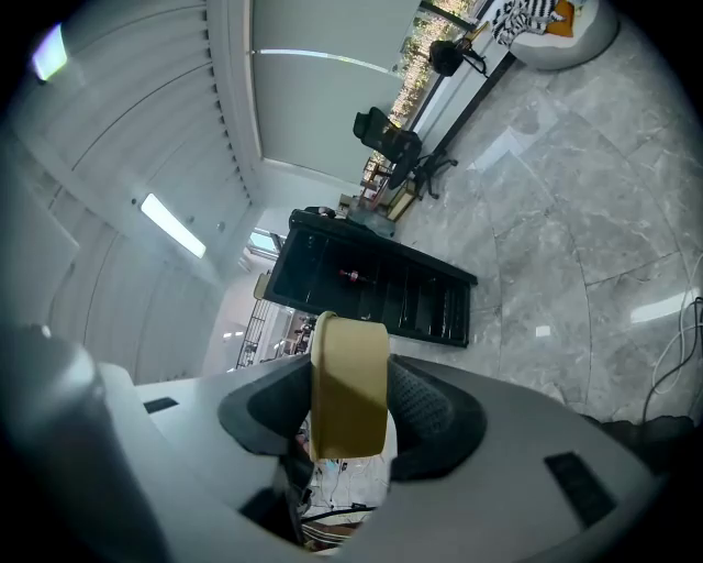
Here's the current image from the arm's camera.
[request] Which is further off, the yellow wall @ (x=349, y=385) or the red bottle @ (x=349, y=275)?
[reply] the red bottle
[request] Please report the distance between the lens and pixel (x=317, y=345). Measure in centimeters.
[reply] 9.5 cm
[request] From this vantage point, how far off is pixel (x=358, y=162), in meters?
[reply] 2.188 m
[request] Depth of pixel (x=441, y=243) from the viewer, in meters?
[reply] 1.263 m
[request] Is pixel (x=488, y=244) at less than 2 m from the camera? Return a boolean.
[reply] true
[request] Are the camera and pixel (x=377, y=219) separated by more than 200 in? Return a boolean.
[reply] false
